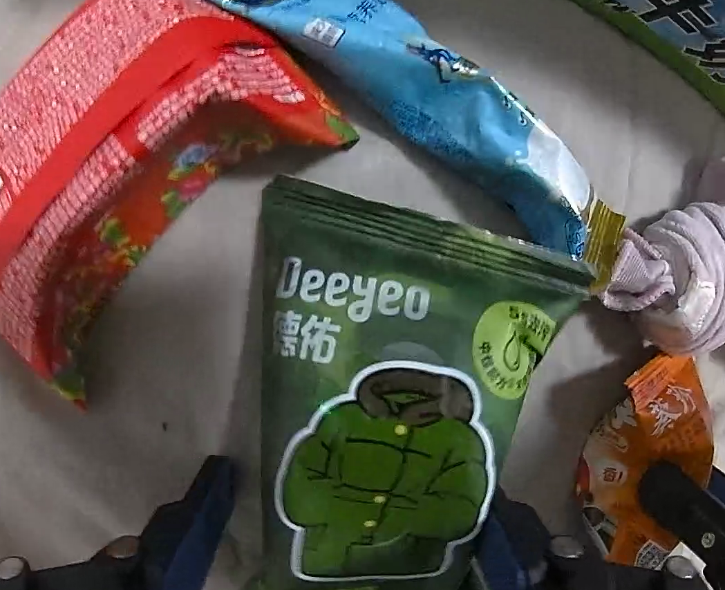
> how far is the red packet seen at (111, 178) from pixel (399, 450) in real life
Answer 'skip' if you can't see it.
9 cm.
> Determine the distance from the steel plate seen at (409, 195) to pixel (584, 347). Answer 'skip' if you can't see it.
skip
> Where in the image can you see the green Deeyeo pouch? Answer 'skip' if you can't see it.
(394, 406)
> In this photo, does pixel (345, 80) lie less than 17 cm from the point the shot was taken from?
Yes.
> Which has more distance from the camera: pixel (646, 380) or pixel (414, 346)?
Pixel (646, 380).
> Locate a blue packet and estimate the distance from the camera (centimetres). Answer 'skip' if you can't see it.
(394, 72), 10 cm
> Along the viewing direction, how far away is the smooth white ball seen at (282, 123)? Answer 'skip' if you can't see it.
skip
